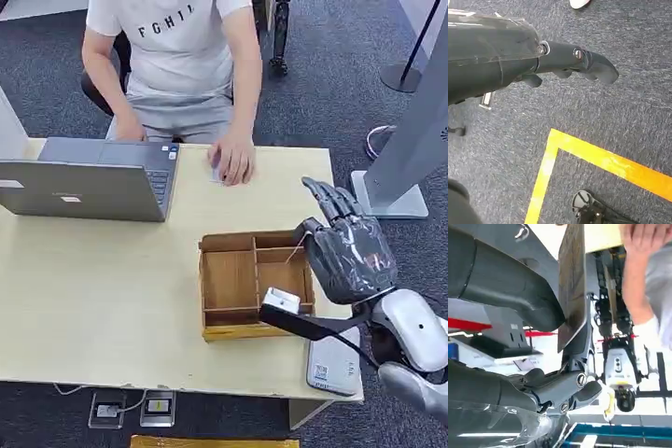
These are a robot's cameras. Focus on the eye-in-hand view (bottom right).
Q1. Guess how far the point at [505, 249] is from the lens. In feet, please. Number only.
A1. 4.1

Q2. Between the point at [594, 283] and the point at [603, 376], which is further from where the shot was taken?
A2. point at [594, 283]

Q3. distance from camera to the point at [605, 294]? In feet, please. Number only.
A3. 7.0

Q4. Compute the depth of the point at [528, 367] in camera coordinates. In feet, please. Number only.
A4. 7.5

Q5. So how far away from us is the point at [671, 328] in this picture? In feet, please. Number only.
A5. 2.7

